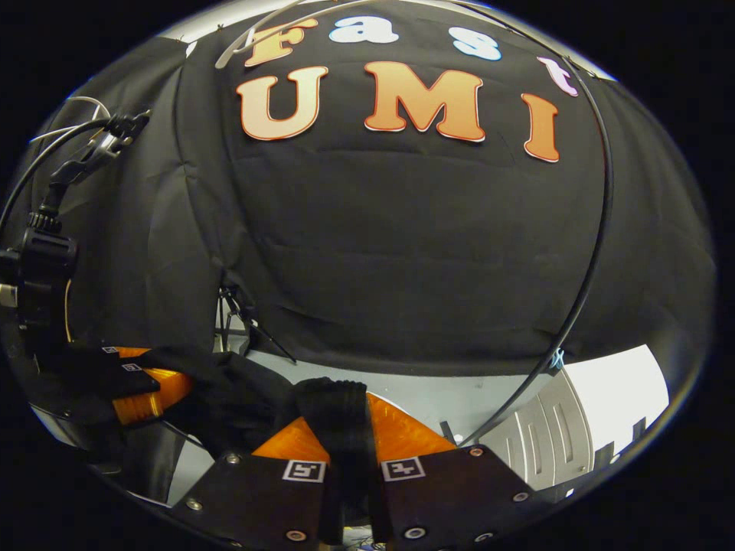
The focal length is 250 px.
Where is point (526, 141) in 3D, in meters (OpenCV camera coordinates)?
(0.528, -0.492, 0.550)

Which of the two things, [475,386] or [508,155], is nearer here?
[508,155]

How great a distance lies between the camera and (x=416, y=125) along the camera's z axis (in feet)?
1.909

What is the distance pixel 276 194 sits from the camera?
0.758 metres

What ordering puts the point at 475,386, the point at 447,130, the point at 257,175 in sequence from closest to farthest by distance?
the point at 447,130 → the point at 257,175 → the point at 475,386

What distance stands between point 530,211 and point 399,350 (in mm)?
899

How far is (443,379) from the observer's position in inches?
48.18

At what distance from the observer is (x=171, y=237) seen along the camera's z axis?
72.0 centimetres

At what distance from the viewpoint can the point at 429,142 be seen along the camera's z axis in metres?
0.609

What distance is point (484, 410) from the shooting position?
1.031m

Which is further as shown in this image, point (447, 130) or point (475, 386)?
point (475, 386)

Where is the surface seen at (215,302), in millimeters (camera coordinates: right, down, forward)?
(-692, 139, 955)

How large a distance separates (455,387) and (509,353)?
373 mm

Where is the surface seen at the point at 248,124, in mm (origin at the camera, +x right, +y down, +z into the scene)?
(-386, -591, 605)

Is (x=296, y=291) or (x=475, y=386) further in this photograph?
(x=475, y=386)

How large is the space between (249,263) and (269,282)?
0.128 metres

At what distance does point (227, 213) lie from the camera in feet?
2.606

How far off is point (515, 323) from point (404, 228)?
28.09 inches

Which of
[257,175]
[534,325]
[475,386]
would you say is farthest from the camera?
[475,386]

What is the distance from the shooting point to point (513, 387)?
112.9cm

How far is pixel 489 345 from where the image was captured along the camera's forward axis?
1.047 metres

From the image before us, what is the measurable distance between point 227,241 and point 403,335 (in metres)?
0.873

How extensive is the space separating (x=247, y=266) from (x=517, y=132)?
3.829 ft
